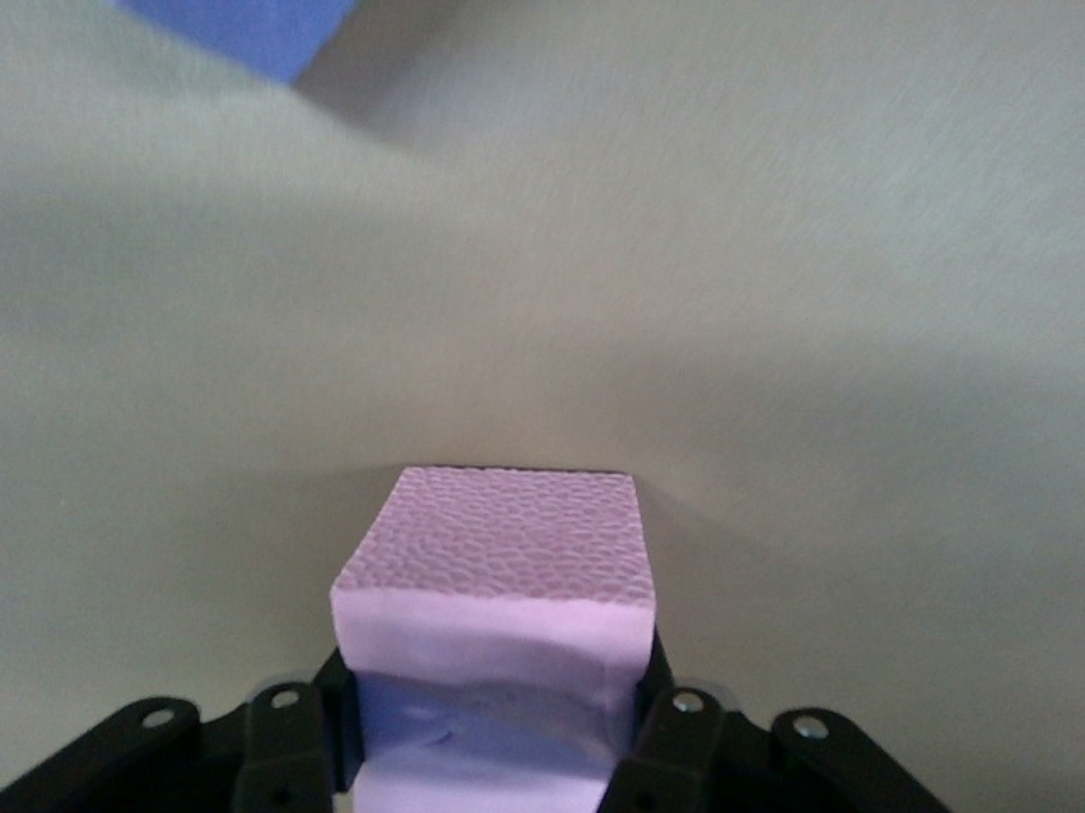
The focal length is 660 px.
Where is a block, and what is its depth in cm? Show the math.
Pixel: (495, 593)
Opposite edges: (338, 640), (650, 640)
Size in the image = 650 - 338 = 312 px
True size ≈ 5.7 cm
Distance from the camera = focal length * true size / size in the image = 660 * 5.7 / 312 = 12.1 cm
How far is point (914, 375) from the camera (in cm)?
16.2
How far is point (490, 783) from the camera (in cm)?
12.7
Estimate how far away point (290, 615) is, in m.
0.191
